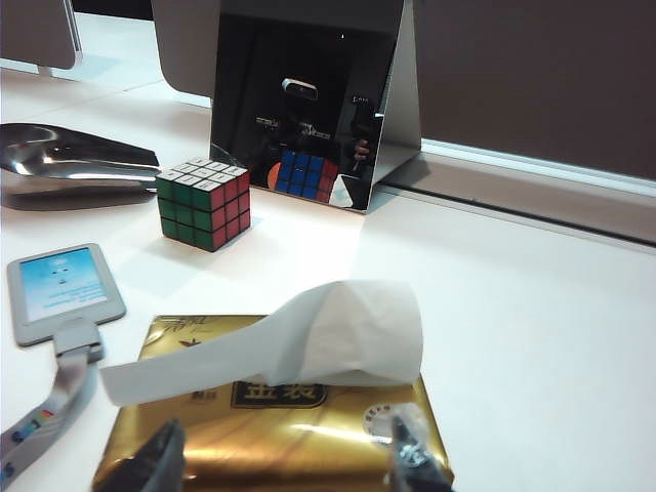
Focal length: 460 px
> How far away does point [248, 413] sit from the point where this was shot?
A: 19.2 centimetres
B: 38.9 centimetres
A
> What's the camera depth reading for point [432, 354]?
A: 91.7 centimetres
B: 31.1 centimetres
C: 53.4 centimetres
B
> Determine the distance from point [477, 217] to point [318, 165].
A: 17.5 centimetres
B: 37.5 centimetres
A
> Point [282, 239] to point [157, 101], how far?
A: 101.7 centimetres
B: 208.1 centimetres
C: 49.7 centimetres
C
> I'd like the distance from the camera to point [157, 101].
A: 78.8 centimetres
B: 150.4 centimetres
A
> Depth reading at point [282, 239]?
A: 42.9 centimetres
B: 340.5 centimetres
C: 170.6 centimetres
D: 85.5 centimetres
A
> Could you estimate how far point [477, 217] is from the camera?
A: 48.5 centimetres
B: 24.2 centimetres
C: 195.1 centimetres
D: 97.3 centimetres
A
> Distance of point [432, 354] relative to point [248, 413]?
A: 15.6 centimetres
B: 7.7 centimetres
C: 3.8 centimetres
A
